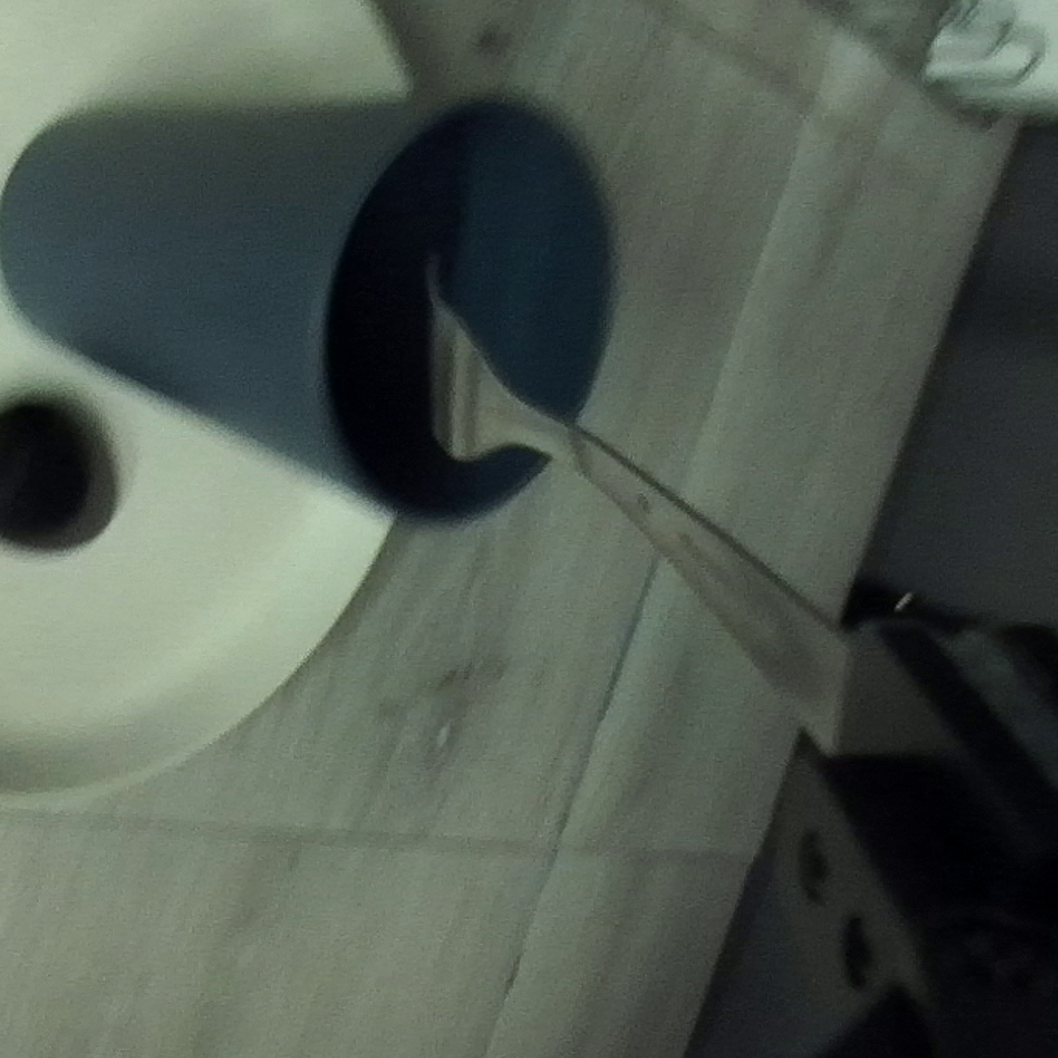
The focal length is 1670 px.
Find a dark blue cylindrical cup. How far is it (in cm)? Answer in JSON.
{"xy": [226, 242], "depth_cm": 35.4}
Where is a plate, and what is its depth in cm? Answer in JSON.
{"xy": [19, 672], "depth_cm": 48.8}
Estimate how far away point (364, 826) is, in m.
0.61
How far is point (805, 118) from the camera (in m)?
0.64
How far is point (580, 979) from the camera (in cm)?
74.4
